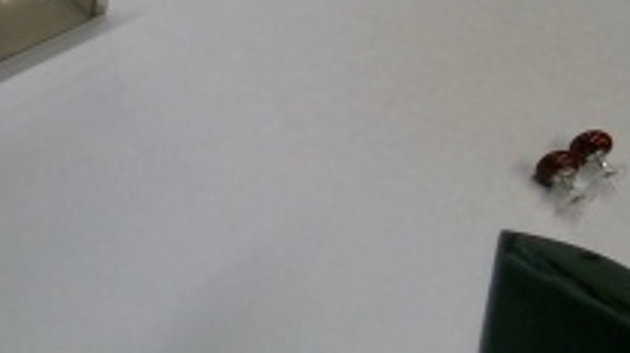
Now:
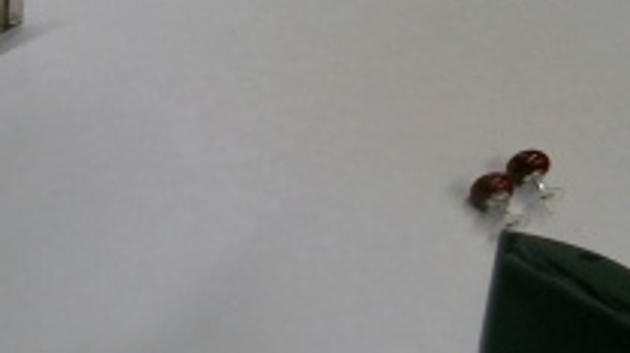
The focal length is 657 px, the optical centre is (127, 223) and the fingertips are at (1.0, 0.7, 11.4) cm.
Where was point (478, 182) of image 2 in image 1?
[543, 160]
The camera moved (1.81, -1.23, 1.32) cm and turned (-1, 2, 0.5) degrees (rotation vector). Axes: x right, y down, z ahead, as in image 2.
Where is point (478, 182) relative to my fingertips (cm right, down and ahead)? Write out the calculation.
In image 1: (543, 160)
Lens distortion: small
Corrected for the turn = (543, 160) rotated by (1, -2, -0.5) degrees = (512, 146)
Parallax in y = 146 − 182 = -36 px
Pixels from centre = 146 − 223 = -77 px
Depth = (focal length × move down − pixels from centre × move ahead) / parallax = (657 × (-1.23) − (-77) × 1.32) / (-36) = (-808.11 − (-101.64)) / (-36) = -706.47 / (-36) = 19.6 cm
Right of the camera = (x − centre x) × depth / focal length = (478 − 127) × 19.6 / 657 = 10.5 cm
Down from the camera = (y − centre y) × depth / focal length = (182 − 223) × 19.6 / 657 = -1.2 cm
From the fingertips = (right, down, depth) − fingertips = (10.5, -1.2, 19.6) − (1.0, 0.7, 11.4) = (9.5, -1.9, 8.2) cm
Between the fingers? no
